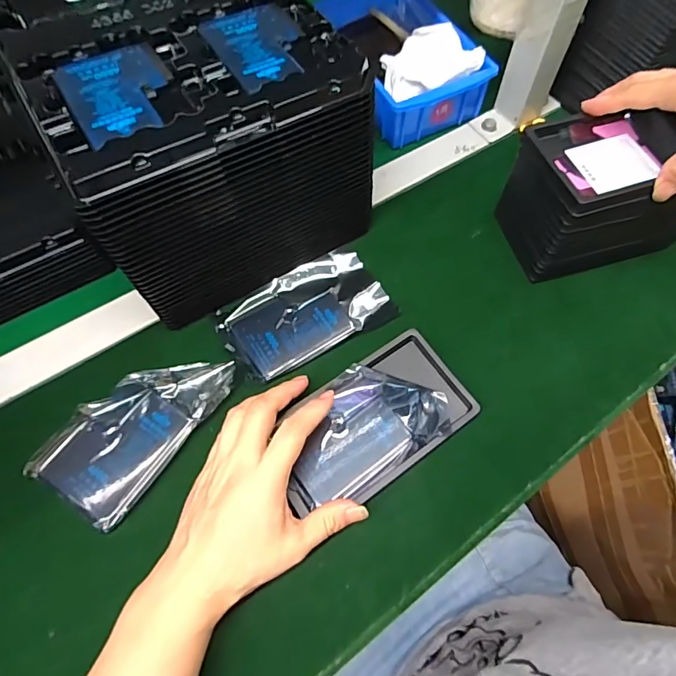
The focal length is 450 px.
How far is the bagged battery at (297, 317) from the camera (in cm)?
40.9
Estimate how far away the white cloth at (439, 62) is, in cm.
50.6
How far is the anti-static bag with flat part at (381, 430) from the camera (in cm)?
35.7
